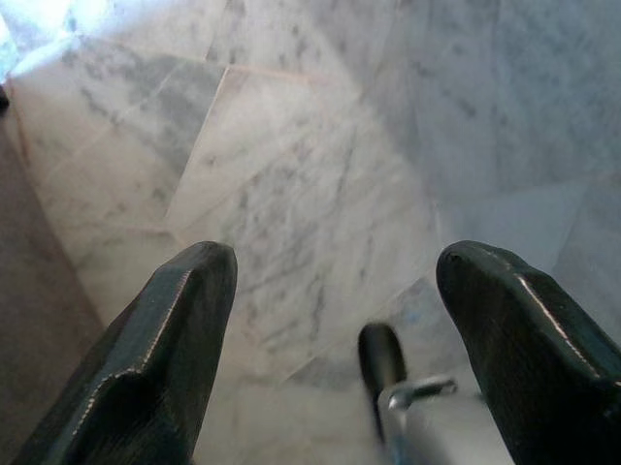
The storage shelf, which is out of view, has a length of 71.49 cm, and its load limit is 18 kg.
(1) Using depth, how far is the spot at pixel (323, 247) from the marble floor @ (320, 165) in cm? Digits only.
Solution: 14
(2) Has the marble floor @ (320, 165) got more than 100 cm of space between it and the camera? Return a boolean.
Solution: false
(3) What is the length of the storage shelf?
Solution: 71.49 cm
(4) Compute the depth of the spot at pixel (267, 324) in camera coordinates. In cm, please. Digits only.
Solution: 67
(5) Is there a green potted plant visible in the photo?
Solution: No, there is not.
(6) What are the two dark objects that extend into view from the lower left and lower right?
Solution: They appear to be the fingers of the gripper.
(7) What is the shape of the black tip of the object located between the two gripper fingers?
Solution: The black tip is elongated with a rounded end.
